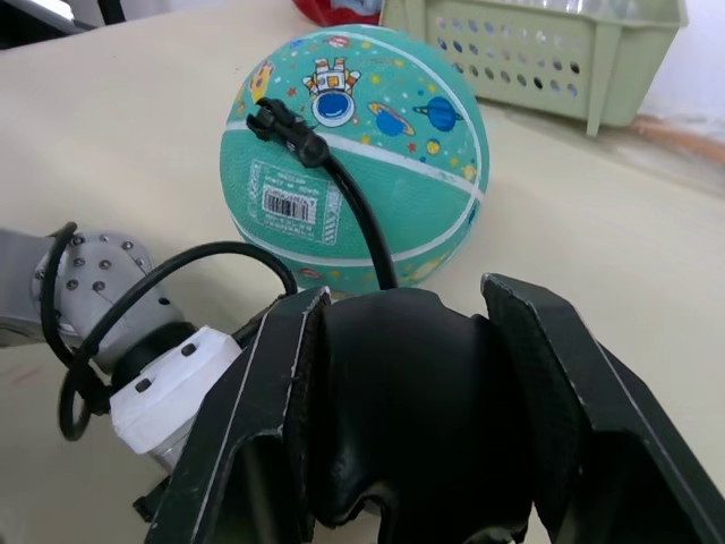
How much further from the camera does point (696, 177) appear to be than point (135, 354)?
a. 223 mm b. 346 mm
a. 223 mm
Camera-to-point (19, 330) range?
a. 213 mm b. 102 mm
a. 213 mm
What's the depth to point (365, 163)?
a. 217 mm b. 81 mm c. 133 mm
a. 217 mm
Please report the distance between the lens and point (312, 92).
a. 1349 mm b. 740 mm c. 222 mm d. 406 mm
c. 222 mm
